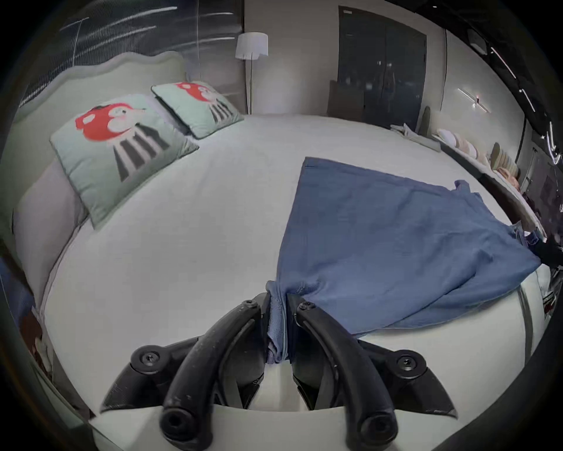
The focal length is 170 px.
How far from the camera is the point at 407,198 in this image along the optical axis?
0.264 metres

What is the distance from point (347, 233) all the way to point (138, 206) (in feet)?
1.337

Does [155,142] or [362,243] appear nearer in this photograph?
[362,243]

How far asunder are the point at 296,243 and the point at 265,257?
0.040 metres

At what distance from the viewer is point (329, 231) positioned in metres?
0.214

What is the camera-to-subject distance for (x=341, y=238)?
0.204 meters

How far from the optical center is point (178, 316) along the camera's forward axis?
139mm

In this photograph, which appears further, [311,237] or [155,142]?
[155,142]

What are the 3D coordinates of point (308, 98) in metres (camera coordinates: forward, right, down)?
(1.970, 0.385, -1.848)

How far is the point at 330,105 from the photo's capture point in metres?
1.380

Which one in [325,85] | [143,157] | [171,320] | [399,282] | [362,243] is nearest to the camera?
[171,320]

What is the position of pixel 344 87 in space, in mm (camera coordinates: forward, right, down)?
(1247, 641, -1403)

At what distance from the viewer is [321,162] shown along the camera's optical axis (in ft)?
1.182

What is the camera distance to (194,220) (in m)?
0.239

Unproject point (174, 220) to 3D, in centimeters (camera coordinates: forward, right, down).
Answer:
(24.1, -17.8, -0.8)

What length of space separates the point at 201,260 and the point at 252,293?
0.261 feet

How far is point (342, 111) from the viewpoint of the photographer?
1.394 metres

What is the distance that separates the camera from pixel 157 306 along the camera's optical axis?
0.143m

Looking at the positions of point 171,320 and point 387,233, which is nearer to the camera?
point 171,320

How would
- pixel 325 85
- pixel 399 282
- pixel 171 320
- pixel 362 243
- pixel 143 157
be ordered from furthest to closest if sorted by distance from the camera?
pixel 325 85, pixel 143 157, pixel 362 243, pixel 399 282, pixel 171 320

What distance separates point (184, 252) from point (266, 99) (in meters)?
2.640

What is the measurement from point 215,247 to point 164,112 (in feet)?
2.632

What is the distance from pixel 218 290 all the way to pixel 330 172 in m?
0.293
